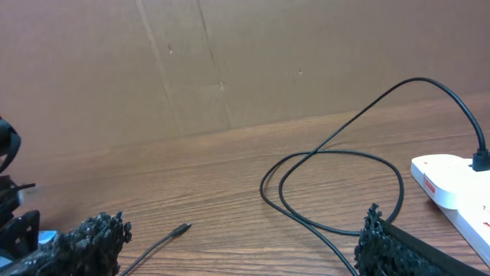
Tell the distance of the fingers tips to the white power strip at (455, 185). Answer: Something like 275 mm.
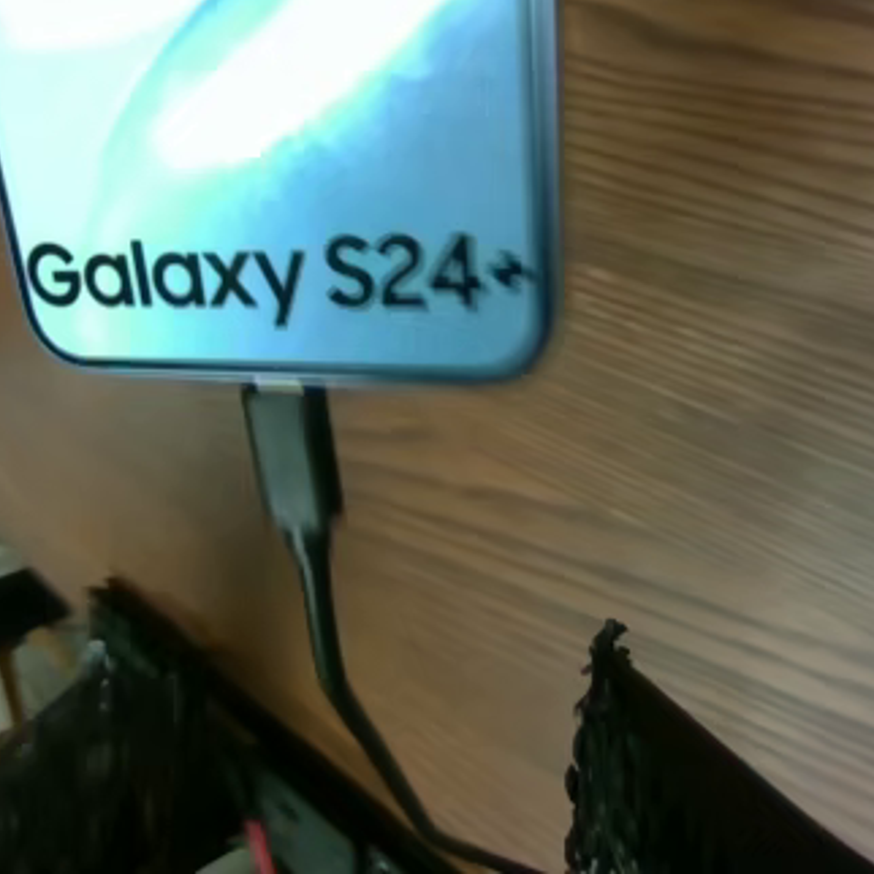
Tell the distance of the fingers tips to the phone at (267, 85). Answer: Something like 68 mm.
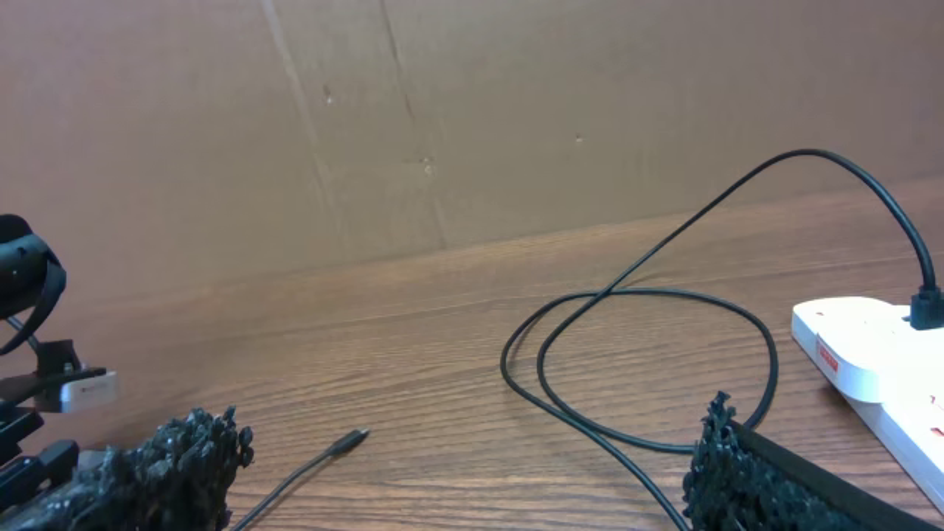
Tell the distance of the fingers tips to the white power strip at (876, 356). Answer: Something like 275 mm.
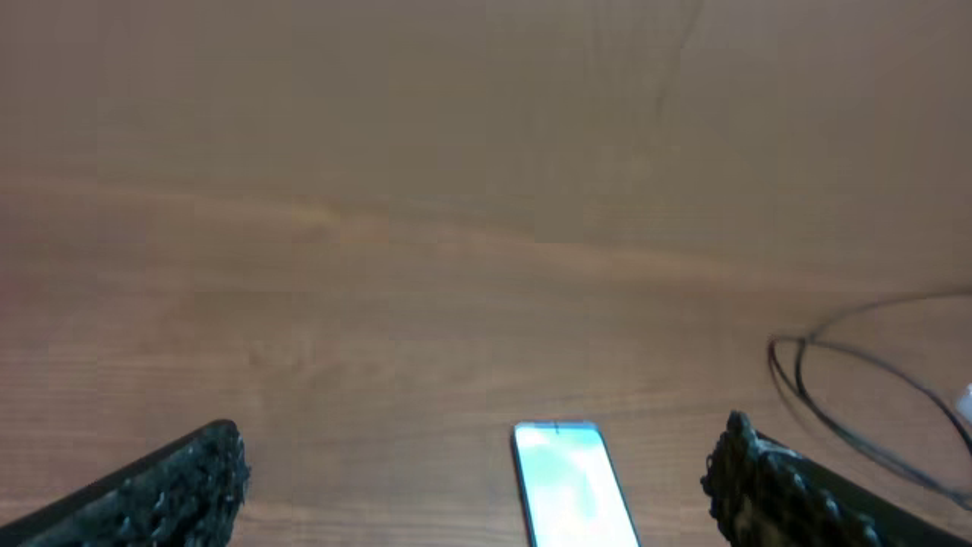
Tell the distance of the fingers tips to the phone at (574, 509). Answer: Something like 294 mm.
